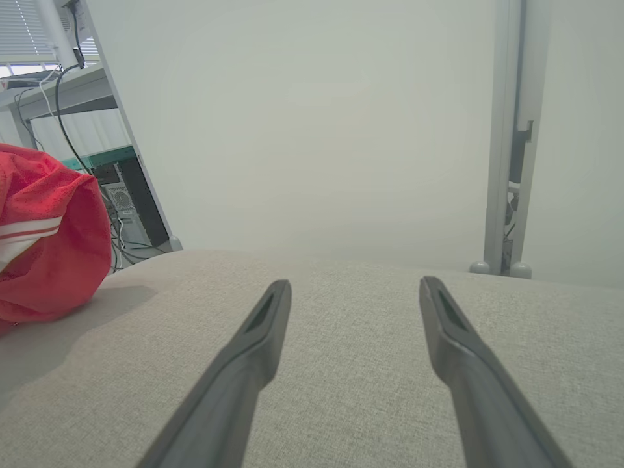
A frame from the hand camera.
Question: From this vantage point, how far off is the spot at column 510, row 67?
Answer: about 19.0 inches

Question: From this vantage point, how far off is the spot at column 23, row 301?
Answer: about 14.7 inches

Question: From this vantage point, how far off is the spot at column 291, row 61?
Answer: about 26.5 inches

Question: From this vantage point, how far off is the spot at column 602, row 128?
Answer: about 17.4 inches

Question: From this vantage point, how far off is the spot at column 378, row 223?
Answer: about 27.8 inches

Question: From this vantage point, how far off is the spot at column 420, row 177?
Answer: about 24.4 inches

